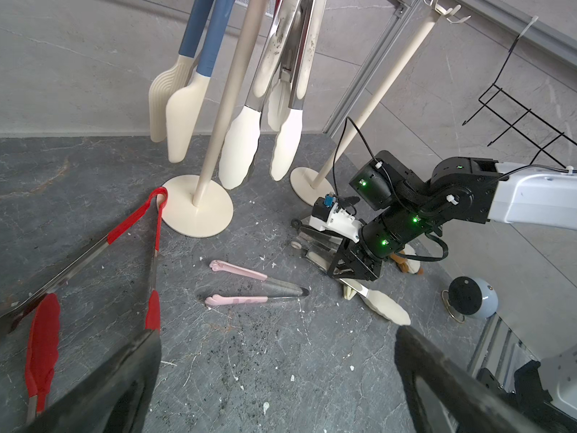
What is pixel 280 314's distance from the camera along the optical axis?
409 mm

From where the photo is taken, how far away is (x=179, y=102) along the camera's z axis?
207 mm

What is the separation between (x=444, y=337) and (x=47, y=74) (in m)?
0.872

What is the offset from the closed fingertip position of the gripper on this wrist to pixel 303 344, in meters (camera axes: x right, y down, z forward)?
(0.027, 0.145, 0.300)

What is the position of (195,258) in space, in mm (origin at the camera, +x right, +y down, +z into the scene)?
(-154, 64, 393)

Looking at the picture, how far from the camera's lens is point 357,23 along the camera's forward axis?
0.632 metres

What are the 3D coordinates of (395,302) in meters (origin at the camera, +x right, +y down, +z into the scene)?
(0.221, 0.166, 0.522)

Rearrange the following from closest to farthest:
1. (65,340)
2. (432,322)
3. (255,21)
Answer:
(255,21) < (65,340) < (432,322)

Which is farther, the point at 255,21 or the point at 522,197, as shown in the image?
the point at 522,197

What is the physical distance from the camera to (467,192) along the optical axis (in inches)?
11.85

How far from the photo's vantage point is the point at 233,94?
29.4 cm

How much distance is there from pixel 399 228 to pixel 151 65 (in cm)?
50.8

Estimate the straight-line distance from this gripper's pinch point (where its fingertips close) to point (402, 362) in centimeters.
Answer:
4.7

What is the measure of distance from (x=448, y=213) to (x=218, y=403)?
36.7 centimetres

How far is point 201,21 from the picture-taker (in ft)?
0.671

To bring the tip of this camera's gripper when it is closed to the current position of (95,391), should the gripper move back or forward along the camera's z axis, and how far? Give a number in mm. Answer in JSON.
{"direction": "back", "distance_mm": 32}

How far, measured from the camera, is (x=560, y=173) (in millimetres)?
278

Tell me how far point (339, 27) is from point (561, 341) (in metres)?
0.896

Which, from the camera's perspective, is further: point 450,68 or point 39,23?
point 450,68

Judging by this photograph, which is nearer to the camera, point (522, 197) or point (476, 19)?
point (522, 197)

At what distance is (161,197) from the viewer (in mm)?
418

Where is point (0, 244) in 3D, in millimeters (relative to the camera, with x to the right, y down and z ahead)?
(-361, 33, 287)

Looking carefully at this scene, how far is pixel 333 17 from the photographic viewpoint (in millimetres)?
578

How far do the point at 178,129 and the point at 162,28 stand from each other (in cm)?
31.8

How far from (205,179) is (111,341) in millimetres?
243

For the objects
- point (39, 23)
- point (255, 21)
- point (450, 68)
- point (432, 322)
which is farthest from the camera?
point (450, 68)

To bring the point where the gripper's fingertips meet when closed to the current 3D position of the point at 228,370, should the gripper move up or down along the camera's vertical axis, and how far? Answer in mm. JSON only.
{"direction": "down", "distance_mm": 147}
